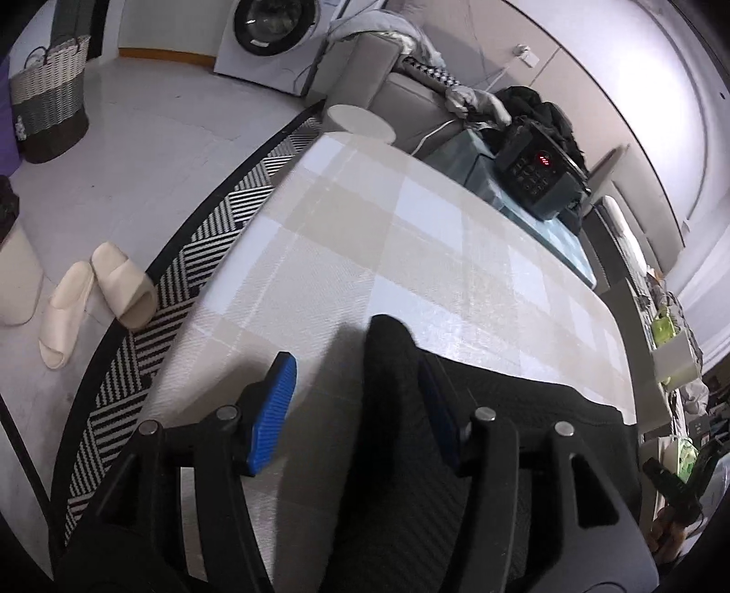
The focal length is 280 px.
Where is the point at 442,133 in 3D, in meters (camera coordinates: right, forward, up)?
(0.446, 1.280, 0.817)

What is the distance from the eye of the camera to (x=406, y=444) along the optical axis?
0.384 feet

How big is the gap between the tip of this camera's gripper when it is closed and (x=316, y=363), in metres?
0.035

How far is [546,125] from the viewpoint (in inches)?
50.00

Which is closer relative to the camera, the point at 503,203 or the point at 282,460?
the point at 282,460

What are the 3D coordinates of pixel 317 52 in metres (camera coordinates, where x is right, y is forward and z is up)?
(-0.240, 1.245, 1.418)

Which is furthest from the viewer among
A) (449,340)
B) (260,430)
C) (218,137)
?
(218,137)

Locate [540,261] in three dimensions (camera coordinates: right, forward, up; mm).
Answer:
(286, 377, 44)

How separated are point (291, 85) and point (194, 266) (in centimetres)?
142.6

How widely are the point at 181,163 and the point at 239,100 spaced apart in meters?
0.717

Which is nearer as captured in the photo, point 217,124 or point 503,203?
point 503,203

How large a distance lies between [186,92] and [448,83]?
154.4 cm

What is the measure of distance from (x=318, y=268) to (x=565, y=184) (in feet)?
2.877

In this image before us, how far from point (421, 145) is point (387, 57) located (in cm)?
52.0

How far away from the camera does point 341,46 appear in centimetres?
114.2

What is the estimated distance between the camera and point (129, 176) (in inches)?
29.70

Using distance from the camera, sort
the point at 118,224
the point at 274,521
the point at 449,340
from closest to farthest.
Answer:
the point at 274,521
the point at 449,340
the point at 118,224

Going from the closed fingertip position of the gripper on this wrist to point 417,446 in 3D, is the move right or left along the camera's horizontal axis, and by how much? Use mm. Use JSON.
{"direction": "right", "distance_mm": 29}

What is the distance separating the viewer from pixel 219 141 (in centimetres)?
103.0

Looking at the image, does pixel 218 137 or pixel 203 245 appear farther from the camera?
pixel 218 137

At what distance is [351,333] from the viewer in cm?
17.6

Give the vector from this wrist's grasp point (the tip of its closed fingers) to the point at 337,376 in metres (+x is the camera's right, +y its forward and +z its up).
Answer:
(-0.011, 0.027, -0.015)

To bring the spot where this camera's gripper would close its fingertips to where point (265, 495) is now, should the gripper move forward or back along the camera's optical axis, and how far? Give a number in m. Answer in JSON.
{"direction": "back", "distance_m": 0.025}

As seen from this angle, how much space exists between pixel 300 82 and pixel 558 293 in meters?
1.802

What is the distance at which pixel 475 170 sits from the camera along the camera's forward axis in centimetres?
87.9

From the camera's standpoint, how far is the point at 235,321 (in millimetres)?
148

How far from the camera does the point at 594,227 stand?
5.554ft
